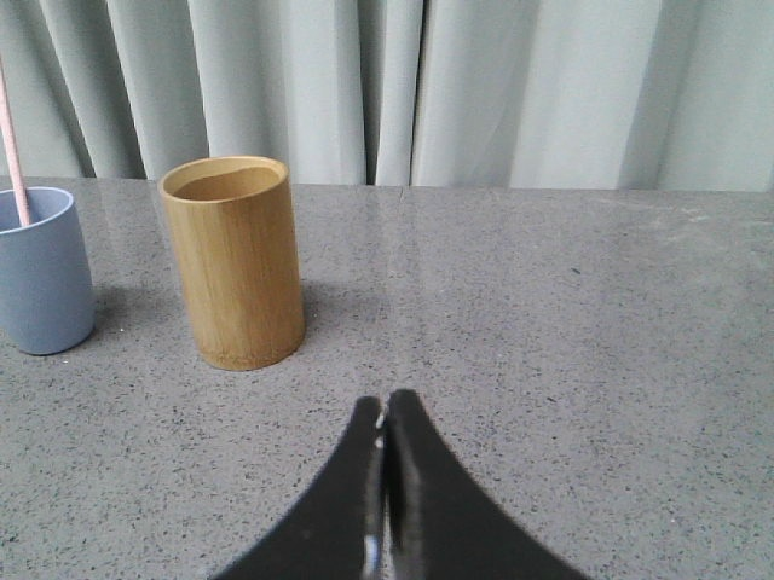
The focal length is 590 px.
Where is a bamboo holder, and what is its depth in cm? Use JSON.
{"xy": [226, 204], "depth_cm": 34.9}
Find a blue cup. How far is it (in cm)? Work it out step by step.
Position in the image: (46, 295)
Endpoints: (47, 187), (47, 353)
Span in the image = 353 − 187 = 166 px
True span ≈ 11.9 cm
Distance = focal length × true span ÷ span in the image = 590 × 11.9 ÷ 166 = 42.3 cm
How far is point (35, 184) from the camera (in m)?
0.720
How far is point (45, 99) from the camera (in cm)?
70.0
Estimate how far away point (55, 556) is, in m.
0.296
